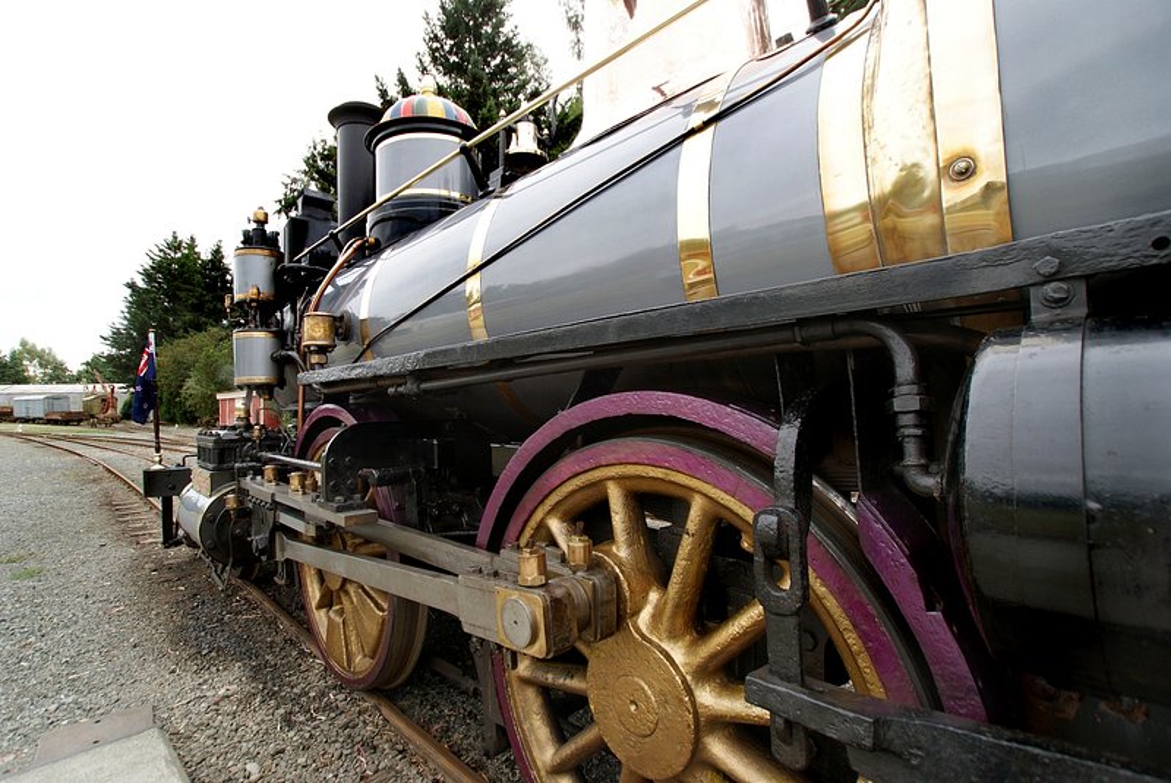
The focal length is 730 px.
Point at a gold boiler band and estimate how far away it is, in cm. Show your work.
Location: (697, 196)
Edge pixels: (691, 299), (712, 79)
Apparent size = √((712 − 691)² + (299 − 79)²) = 221 px
Actual size ≈ 58.3 cm
Distance from the camera = focal length × actual size / apparent size = 730 × 58.3 / 221 = 192.6 cm
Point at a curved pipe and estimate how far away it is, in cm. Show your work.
Location: (903, 404)
Edge pixels: (873, 321), (936, 496)
Apparent size = √((936 − 873)² + (496 − 321)²) = 186 px
Actual size ≈ 37.2 cm
Distance from the camera = focal length × actual size / apparent size = 730 × 37.2 / 186 = 146.0 cm
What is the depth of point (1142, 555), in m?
1.165
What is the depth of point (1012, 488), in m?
1.267
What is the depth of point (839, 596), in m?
1.641
